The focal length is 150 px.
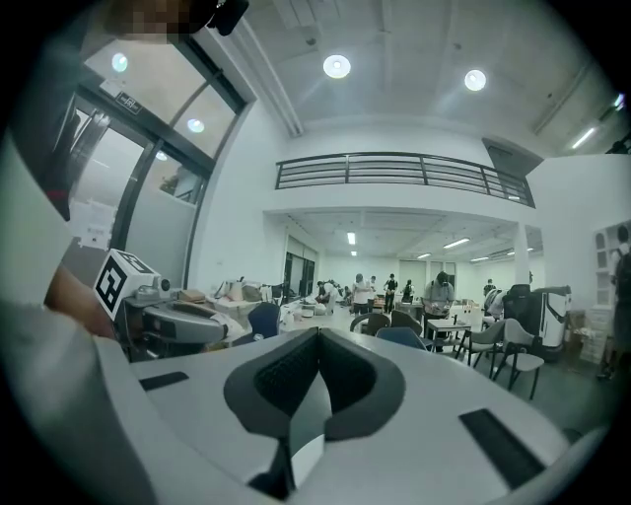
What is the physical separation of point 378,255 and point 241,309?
238.98 inches

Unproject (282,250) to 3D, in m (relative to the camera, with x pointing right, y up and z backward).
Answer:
(-1.028, 0.040, -4.153)

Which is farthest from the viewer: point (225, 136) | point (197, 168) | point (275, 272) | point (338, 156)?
point (275, 272)

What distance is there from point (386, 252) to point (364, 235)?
6.914ft

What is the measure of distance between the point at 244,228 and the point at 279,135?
9.473ft

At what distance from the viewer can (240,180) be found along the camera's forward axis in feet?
8.121

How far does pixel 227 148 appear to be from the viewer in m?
2.177

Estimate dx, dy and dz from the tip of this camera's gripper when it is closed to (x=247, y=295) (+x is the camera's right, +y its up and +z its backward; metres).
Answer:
(-1.056, -0.608, -1.964)

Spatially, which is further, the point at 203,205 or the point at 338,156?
the point at 338,156

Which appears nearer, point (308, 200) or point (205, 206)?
point (205, 206)

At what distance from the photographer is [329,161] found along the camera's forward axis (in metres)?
3.186

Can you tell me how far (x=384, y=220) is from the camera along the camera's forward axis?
3.783 meters

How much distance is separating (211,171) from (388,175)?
349.2 cm

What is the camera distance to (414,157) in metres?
2.767

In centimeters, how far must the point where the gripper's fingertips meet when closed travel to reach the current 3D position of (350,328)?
235.4

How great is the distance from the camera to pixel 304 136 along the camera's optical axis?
3.709 metres

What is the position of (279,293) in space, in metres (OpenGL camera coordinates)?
(-0.722, -0.773, -2.639)

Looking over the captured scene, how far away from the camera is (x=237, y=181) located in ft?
7.946

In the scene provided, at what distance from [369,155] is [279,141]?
2439 mm

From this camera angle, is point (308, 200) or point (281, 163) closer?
point (308, 200)

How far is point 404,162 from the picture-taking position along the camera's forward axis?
278.9cm

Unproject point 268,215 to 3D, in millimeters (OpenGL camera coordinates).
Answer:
(-1207, 867, -3441)

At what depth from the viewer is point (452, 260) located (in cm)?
642.2

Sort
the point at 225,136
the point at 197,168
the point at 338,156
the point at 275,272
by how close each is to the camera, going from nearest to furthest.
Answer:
the point at 197,168
the point at 225,136
the point at 338,156
the point at 275,272

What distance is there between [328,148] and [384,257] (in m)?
5.130

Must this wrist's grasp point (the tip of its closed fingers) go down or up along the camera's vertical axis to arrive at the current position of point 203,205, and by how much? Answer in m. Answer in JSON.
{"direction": "up", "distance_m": 0.800}

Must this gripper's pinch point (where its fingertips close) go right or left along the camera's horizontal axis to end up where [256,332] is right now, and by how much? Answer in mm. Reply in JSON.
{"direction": "left", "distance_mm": 770}
